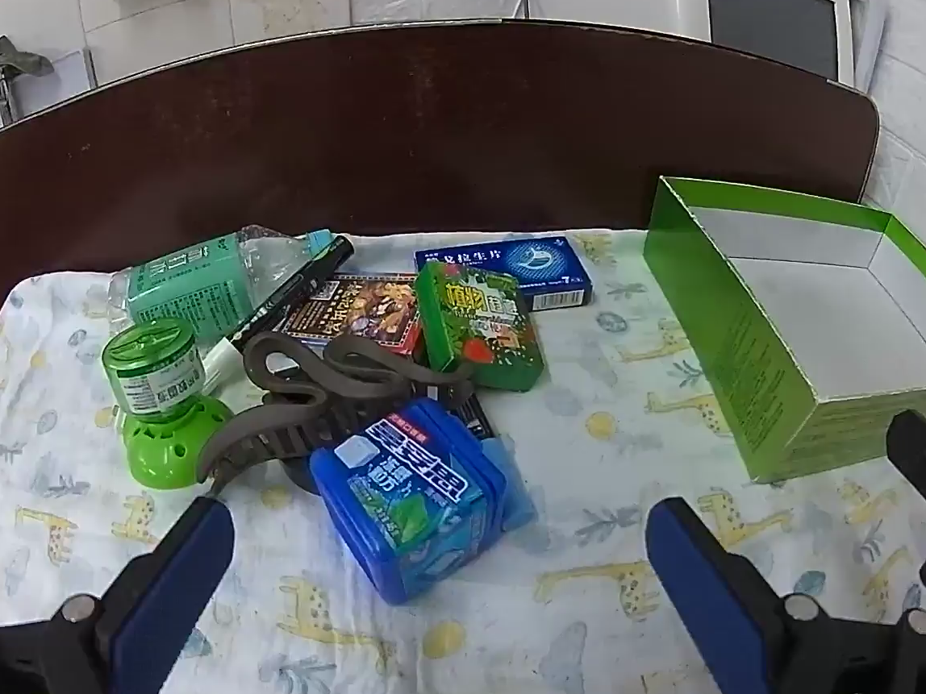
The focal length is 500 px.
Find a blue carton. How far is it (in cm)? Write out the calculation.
Pixel: (410, 490)
Edges: (343, 539), (481, 447)
Span in the image = sqrt((481 - 343)^2 + (539 - 447)^2) = 166 px
Actual span ≈ 5.7 cm
Distance = focal length * actual span / span in the image = 500 * 5.7 / 166 = 17.2 cm
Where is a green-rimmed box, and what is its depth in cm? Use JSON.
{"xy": [822, 323], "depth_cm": 29.2}
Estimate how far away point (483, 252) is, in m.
0.32
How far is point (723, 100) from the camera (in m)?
0.27
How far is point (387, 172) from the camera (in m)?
0.30
